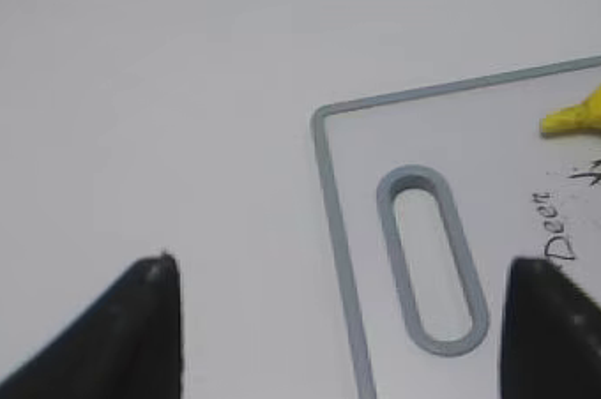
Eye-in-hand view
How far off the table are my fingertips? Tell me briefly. The tool tip's height over the table is 0.278 m.
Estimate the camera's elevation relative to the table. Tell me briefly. The camera is 0.385 m above the table.
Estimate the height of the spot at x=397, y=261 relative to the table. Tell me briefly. The spot at x=397, y=261 is 0.000 m above the table.
